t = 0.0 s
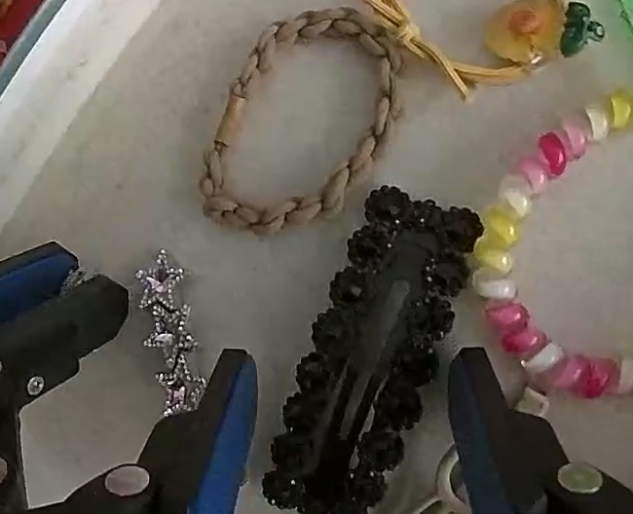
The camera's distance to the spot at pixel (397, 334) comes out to 12.9 cm.
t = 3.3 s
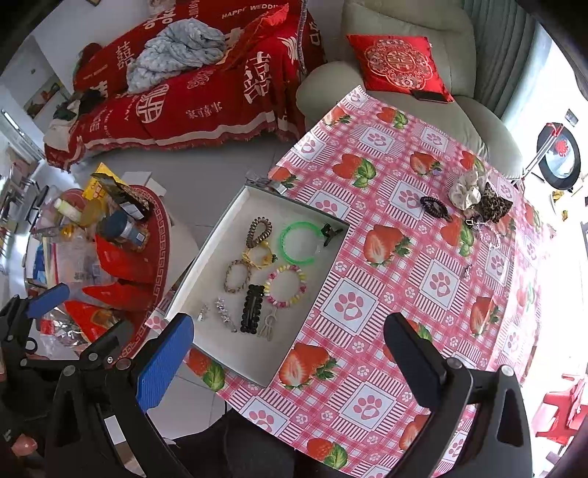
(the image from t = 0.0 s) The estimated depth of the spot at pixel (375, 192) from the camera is 13.7 cm.
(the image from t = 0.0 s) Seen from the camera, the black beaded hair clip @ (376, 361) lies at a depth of 12.9 cm.
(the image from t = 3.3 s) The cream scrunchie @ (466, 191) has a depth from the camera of 35.7 cm.
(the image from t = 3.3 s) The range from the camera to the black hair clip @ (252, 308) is 35.1 cm.
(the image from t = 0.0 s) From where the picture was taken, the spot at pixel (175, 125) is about 16.2 cm away.
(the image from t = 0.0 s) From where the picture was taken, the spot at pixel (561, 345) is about 12.1 cm away.
